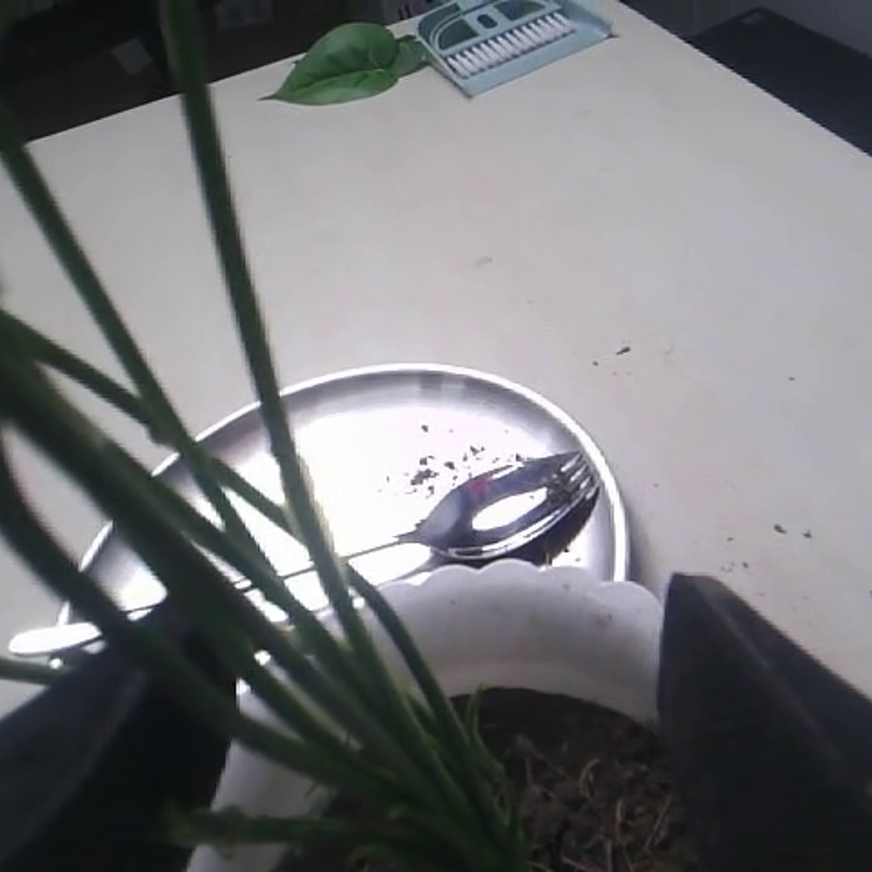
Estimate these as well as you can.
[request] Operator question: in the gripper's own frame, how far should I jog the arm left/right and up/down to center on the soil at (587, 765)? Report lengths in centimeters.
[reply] Right: 2.9 cm, down: 6.9 cm.
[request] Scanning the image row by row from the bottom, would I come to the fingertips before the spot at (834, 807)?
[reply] No.
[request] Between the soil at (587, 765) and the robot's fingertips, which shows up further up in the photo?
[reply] The robot's fingertips.
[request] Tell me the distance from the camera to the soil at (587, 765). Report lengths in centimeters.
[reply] About 19.3 cm.
